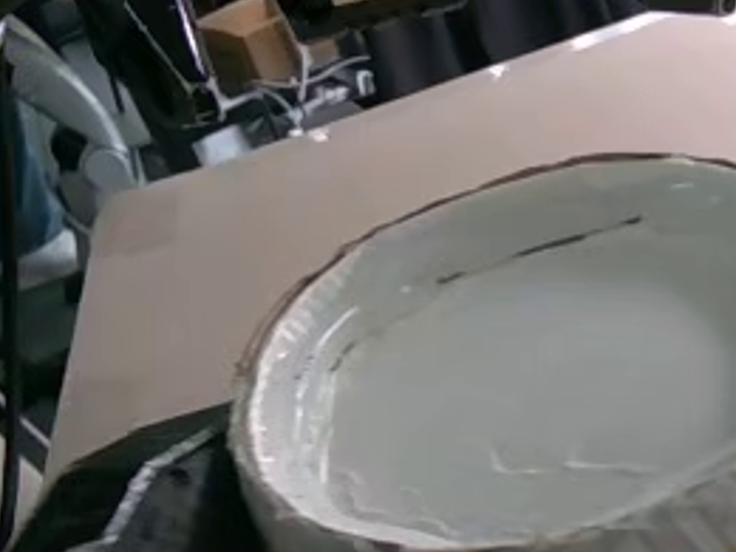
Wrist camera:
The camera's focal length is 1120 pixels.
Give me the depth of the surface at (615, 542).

It's about 64 mm away.

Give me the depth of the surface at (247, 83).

It's about 193 mm away.

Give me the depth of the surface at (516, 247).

It's about 102 mm away.

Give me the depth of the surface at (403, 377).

It's about 89 mm away.

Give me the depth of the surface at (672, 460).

It's about 70 mm away.

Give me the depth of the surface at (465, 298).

It's about 98 mm away.

